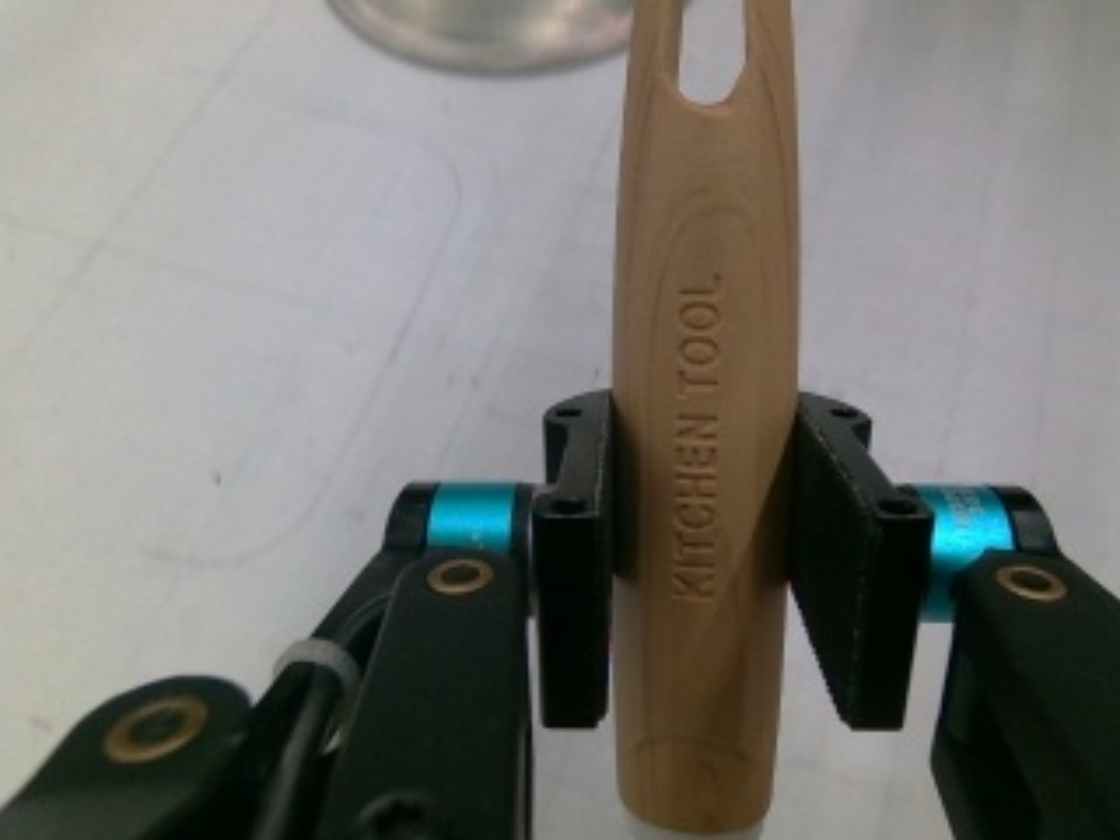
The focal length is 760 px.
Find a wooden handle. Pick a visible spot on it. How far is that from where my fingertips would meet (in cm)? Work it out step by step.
Where the fingertips would meet: pixel (691, 470), depth: about 11.4 cm
Wooden handle: pixel (705, 218), depth: about 8.0 cm
Forward = object depth - fingertip depth = 8.0 - 11.4 = -3.4 cm
Right of the fingertips: about -0.1 cm
Down from the fingertips: about -2.9 cm
Total distance = sqrt(forward^2 + right^2 + down^2) = sqrt((-3.4)^2 + (-0.1)^2 + (-2.9)^2) = 4.5 cm
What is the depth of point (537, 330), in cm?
21.5
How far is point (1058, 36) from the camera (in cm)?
26.6
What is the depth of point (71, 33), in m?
0.261
